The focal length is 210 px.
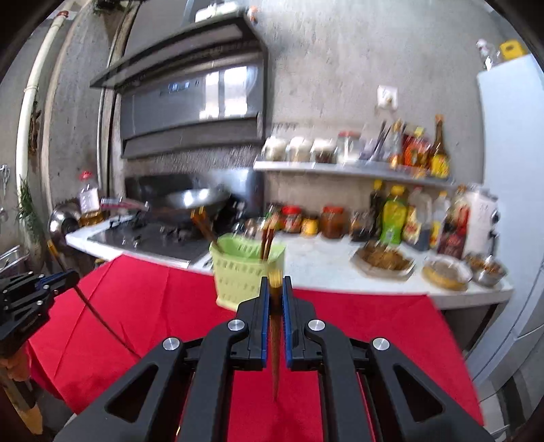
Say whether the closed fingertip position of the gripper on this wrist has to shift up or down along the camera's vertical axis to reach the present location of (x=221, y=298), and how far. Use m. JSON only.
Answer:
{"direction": "down", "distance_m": 0.110}

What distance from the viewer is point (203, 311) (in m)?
0.411

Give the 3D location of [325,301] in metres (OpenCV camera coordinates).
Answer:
(0.116, 0.158, 0.452)

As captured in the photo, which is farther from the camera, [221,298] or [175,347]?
[221,298]

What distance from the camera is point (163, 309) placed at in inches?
15.67

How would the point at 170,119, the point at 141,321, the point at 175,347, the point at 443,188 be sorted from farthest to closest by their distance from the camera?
the point at 170,119, the point at 443,188, the point at 141,321, the point at 175,347

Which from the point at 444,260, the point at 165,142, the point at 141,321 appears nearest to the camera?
the point at 141,321

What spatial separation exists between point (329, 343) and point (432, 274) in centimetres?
61.3

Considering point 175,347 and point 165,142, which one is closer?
point 175,347

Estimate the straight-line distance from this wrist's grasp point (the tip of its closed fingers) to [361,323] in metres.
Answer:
0.341

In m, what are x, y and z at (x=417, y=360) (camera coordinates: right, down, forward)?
(0.256, 0.231, 0.257)

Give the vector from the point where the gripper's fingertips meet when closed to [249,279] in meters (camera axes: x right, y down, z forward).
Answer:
(-0.048, 0.052, 0.256)

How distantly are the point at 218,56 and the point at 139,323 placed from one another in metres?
0.998

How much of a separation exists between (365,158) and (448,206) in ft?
1.321

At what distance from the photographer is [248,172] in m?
0.891

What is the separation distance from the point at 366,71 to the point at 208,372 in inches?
39.59

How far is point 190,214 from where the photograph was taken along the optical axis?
0.663m

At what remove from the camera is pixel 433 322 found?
338 mm

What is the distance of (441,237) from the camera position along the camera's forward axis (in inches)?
24.18

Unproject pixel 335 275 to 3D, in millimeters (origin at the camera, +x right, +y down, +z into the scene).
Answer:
(174, 123, 571)

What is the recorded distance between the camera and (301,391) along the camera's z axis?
0.797 feet

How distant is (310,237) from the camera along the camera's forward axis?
2.806ft

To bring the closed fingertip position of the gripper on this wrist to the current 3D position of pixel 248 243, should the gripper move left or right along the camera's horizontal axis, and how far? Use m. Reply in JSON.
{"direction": "left", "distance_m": 0.058}

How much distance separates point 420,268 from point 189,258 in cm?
76.6

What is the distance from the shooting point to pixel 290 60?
680 mm

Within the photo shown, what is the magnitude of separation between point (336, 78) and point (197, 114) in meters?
0.623

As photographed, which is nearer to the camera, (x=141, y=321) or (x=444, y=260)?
(x=141, y=321)
